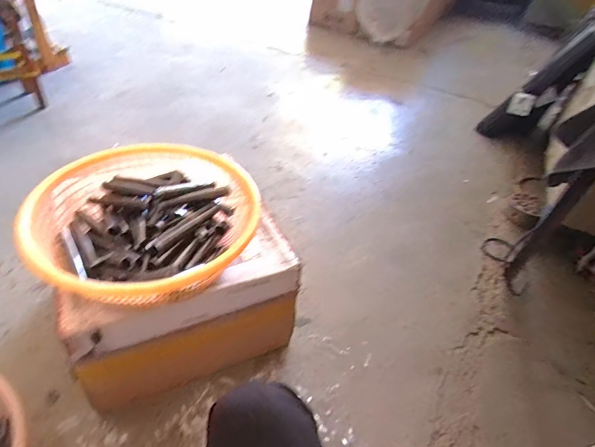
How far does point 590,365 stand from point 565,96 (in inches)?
46.98

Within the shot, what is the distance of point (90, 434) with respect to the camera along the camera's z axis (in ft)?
2.409

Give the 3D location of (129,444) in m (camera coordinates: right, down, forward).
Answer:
(-0.337, 0.441, 0.742)

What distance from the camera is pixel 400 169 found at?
5.400ft

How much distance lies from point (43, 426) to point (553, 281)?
1406mm

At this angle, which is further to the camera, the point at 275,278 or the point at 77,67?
the point at 77,67

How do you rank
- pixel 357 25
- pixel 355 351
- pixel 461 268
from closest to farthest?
pixel 355 351, pixel 461 268, pixel 357 25

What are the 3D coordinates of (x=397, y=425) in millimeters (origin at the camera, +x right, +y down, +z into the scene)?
(218, 446, 868)

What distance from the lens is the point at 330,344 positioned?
38.80 inches

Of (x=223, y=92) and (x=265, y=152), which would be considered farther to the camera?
(x=223, y=92)

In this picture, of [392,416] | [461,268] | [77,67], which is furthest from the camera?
[77,67]

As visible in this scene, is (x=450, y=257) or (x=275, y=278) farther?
(x=450, y=257)

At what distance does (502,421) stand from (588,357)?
12.77 inches

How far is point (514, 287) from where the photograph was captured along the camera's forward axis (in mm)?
1233

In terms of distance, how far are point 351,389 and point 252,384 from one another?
518mm

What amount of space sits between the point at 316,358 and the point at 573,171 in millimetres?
768

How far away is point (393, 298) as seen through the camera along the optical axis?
1121 millimetres

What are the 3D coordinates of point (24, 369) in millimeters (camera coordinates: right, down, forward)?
(-599, 320, 794)

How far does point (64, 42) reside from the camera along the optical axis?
6.290 feet

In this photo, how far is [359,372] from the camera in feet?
3.051

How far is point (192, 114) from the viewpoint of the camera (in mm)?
1786

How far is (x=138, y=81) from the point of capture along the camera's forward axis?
186.5cm

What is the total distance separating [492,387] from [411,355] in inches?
7.67
